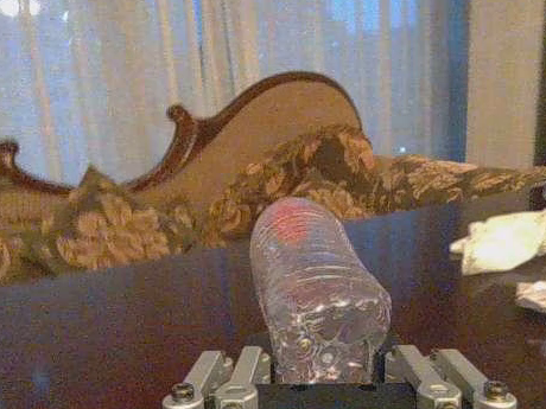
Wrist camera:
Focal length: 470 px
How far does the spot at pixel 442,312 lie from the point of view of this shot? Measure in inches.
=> Roughly 14 inches
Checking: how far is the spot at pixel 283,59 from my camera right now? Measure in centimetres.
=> Roughly 260 centimetres
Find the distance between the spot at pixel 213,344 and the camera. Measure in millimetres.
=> Roughly 332 millimetres
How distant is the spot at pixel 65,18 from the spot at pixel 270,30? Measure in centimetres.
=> Roughly 99 centimetres
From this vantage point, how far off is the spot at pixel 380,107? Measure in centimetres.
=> Roughly 289 centimetres
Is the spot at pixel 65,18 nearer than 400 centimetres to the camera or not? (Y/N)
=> Y
